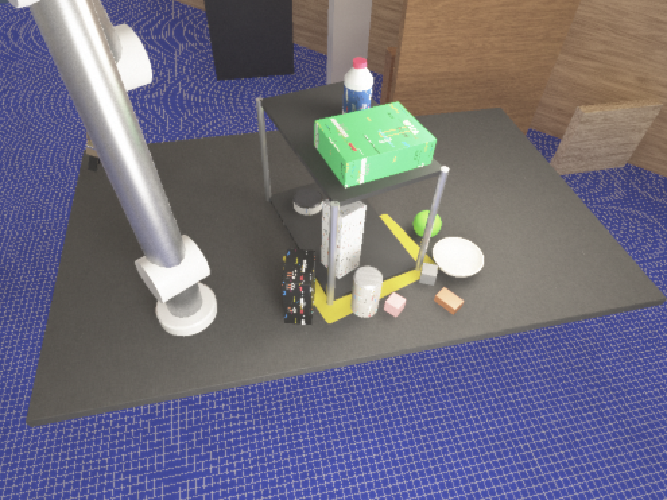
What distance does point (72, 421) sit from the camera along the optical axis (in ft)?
5.715

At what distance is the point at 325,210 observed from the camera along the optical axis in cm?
104.7

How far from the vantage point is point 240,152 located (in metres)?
1.523

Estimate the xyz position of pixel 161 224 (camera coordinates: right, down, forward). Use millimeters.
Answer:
(-325, -48, 857)

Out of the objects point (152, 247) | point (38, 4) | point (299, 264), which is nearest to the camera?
point (38, 4)

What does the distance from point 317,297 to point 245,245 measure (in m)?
0.260

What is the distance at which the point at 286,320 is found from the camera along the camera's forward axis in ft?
3.523

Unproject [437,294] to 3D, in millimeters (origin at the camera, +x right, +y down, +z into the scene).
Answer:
(256, 111, 1131)

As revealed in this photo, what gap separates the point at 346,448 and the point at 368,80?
132.1 centimetres

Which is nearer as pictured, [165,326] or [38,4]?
[38,4]

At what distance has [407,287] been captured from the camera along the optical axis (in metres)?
1.170

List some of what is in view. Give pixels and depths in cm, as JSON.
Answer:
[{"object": "box", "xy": [346, 236], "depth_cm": 106.2}, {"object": "can", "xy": [307, 201], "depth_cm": 130.2}]

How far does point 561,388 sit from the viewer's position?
74.97 inches

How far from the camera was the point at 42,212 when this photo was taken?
248.6cm

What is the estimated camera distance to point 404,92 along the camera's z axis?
223.4 cm

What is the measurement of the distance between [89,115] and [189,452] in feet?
4.525

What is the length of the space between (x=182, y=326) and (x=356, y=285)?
0.404m

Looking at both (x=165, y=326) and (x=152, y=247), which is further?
(x=165, y=326)
